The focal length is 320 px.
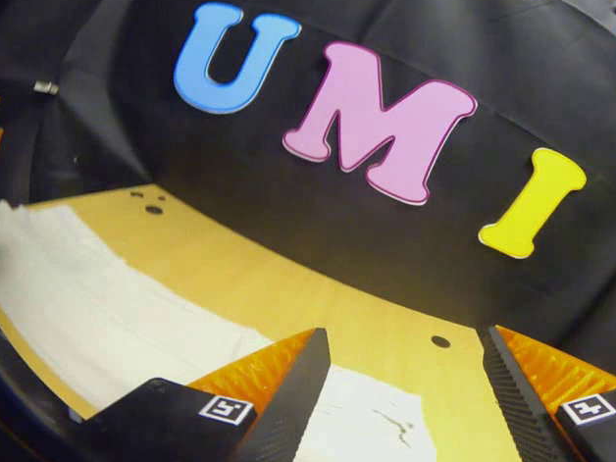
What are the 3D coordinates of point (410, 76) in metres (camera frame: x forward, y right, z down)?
(0.555, 0.195, -0.367)

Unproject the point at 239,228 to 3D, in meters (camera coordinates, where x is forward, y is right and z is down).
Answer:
(0.882, -0.195, -0.006)

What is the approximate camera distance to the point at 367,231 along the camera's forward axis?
74.9cm

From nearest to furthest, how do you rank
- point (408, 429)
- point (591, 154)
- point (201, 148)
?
point (408, 429), point (591, 154), point (201, 148)

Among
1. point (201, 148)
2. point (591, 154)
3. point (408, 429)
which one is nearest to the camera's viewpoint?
point (408, 429)

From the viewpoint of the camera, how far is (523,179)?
588mm

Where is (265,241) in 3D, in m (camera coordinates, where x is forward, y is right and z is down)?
(0.874, -0.120, 0.035)

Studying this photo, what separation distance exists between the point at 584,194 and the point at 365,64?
65.4cm

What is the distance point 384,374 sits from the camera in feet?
1.784

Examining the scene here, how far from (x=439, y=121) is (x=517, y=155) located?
20.9 centimetres

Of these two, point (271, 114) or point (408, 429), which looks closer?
point (408, 429)

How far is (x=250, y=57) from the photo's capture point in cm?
62.5

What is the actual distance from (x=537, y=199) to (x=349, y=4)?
687 mm

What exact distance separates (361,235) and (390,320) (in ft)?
0.845

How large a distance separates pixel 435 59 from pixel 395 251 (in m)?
0.522

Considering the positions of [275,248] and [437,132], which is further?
[275,248]

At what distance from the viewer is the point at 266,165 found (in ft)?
2.447

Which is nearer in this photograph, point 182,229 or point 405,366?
point 405,366

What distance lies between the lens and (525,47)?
46.5 cm

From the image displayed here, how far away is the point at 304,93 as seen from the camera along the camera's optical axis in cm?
63.7

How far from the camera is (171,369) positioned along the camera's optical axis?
1.271 ft

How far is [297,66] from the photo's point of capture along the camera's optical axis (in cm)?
61.4

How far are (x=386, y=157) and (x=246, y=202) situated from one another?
0.391 meters
